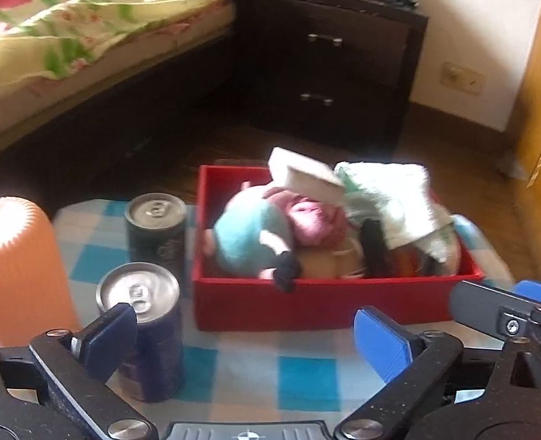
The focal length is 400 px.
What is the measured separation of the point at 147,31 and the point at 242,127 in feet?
2.048

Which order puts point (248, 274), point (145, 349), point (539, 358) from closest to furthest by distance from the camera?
point (539, 358)
point (145, 349)
point (248, 274)

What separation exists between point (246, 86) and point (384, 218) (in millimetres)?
924

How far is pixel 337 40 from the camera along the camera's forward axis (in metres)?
1.011

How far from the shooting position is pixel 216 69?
105.4cm

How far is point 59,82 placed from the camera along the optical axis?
0.503m

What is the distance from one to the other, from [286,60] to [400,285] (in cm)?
92.3

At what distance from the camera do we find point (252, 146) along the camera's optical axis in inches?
46.69

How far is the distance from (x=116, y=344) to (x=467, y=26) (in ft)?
4.917

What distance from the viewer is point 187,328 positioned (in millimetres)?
352

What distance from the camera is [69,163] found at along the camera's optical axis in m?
0.604

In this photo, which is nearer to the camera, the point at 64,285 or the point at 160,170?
the point at 64,285

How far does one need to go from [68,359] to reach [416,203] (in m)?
0.351

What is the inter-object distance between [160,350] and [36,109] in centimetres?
43.9

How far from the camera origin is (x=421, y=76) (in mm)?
1342

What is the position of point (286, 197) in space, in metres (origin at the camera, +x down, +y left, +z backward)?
(-0.022, -0.016, -0.386)

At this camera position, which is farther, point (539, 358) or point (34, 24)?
point (34, 24)

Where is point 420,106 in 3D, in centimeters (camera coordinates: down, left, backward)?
(-42.6, -57.1, -139.2)

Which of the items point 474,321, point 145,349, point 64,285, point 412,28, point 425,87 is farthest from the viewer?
point 425,87

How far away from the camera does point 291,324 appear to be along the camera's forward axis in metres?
0.358

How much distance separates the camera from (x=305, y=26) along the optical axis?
1021 millimetres

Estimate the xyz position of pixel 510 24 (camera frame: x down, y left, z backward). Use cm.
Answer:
(-69.6, -87.1, -110.8)

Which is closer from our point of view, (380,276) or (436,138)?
(380,276)
